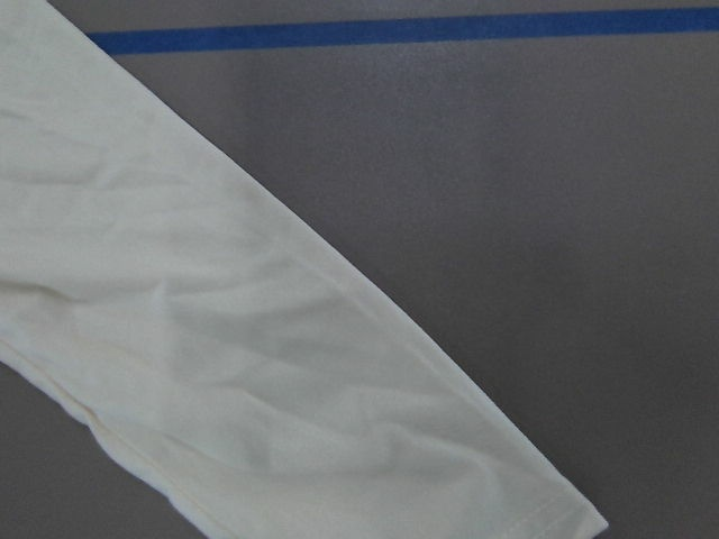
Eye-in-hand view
(1) Is the separation between point (308, 36) and the camera under 14 cm? Answer yes or no.
Solution: no
(2) What distance separates point (164, 79) from the camera in cm?
Solution: approx. 21.3 cm
(3) In this picture, how far from the camera is point (82, 327) in cm?
Solution: approx. 20.6 cm
(4) Tell me the distance from the viewpoint to point (345, 387). Answer in cm.
Solution: approx. 19.8 cm
(5) please estimate depth for point (34, 277)
Answer in cm.
Solution: approx. 20.9 cm
(6) Is point (354, 266) more distant from the camera than 40 cm? Answer yes or no.
Solution: no
(7) Depth reading at point (158, 316) in cm?
Solution: approx. 20.5 cm
(8) Based on this photo, what's the distance between point (82, 327) and point (158, 316) in cm?
Solution: approx. 3.1 cm
